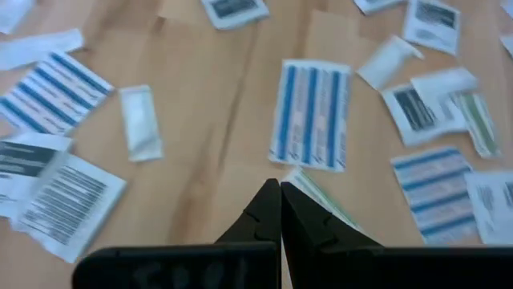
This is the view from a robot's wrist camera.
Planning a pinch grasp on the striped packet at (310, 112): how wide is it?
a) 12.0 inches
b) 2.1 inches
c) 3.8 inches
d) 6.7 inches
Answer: b
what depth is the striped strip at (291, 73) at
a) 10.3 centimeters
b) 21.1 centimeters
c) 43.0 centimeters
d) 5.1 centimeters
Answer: b
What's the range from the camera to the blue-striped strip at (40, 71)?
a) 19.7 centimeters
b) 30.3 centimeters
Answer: a
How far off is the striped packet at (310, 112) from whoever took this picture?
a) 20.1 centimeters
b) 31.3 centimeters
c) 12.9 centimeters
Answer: a
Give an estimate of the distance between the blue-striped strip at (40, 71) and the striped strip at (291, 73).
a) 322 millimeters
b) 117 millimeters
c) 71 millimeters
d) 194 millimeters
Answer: d
